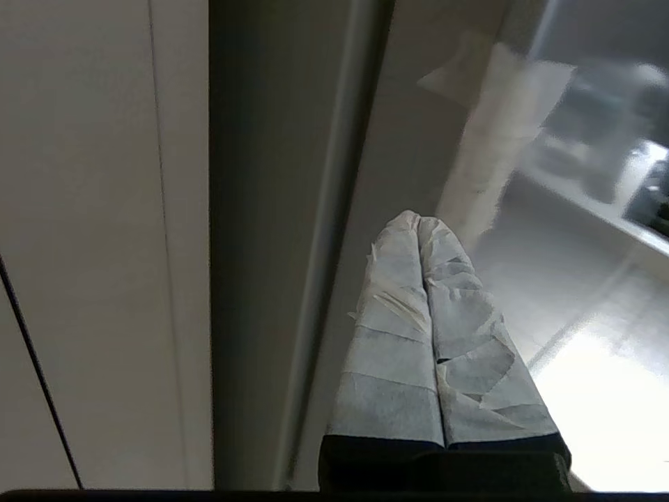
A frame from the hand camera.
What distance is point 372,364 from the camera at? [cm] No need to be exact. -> Somewhere near 8 centimeters.
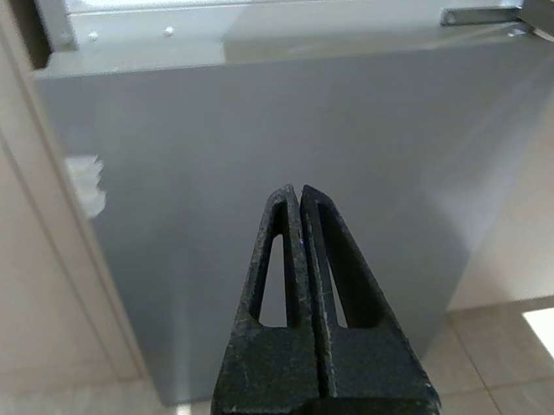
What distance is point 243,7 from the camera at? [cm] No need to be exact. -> Somewhere near 44 centimeters.
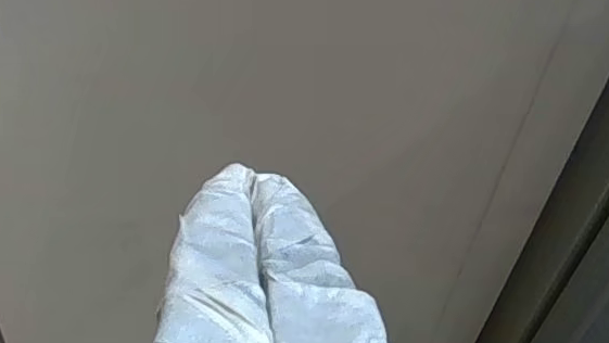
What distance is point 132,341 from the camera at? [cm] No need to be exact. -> Somewhere near 58 centimeters.
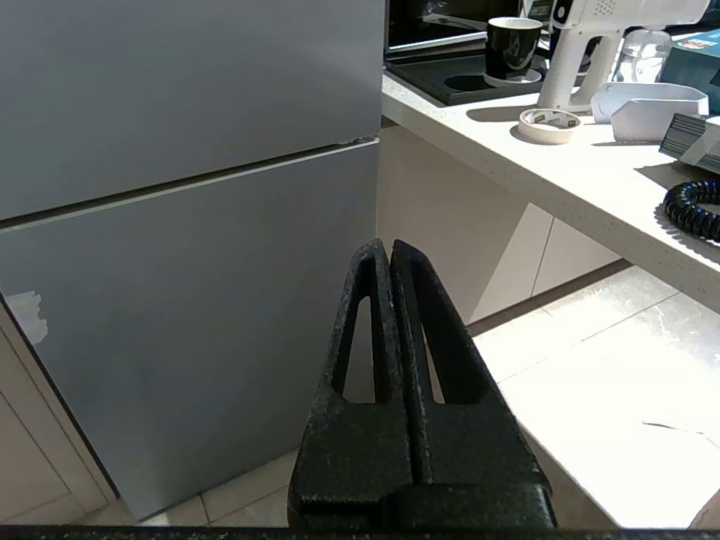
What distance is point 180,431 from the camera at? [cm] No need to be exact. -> Somewhere near 91 centimeters.
